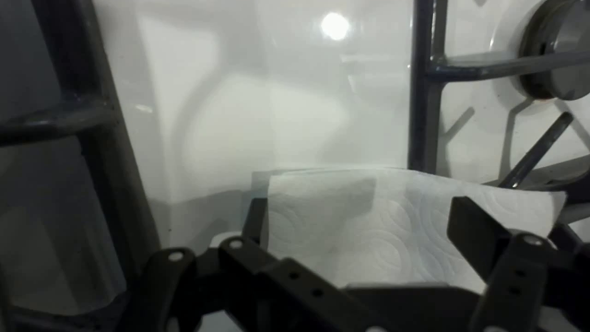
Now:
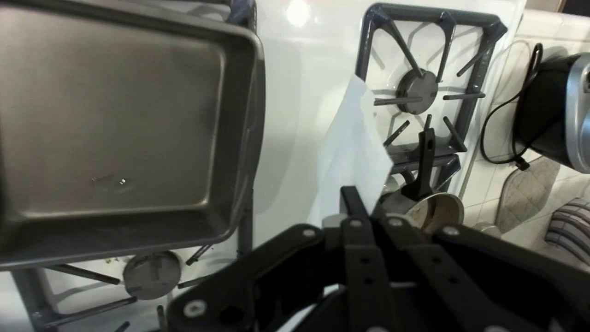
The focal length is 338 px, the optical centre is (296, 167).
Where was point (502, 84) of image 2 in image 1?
out of view
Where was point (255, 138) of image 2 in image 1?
out of view
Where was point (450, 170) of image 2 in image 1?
out of view
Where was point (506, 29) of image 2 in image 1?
out of view
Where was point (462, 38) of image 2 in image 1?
out of view
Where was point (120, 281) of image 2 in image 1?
out of view
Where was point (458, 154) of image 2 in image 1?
out of view
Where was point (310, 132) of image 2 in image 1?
[316, 167]
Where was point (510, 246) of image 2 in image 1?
on the gripper
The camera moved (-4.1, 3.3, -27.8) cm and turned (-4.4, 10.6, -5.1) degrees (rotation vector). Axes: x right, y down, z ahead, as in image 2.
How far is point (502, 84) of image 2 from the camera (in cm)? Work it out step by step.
Same point in image 1: out of view, so can't triangulate
Depth by eye ≈ 60.0 cm
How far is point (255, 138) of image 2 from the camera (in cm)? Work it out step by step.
Same point in image 1: out of view, so can't triangulate
Depth by eye ≈ 32.9 cm
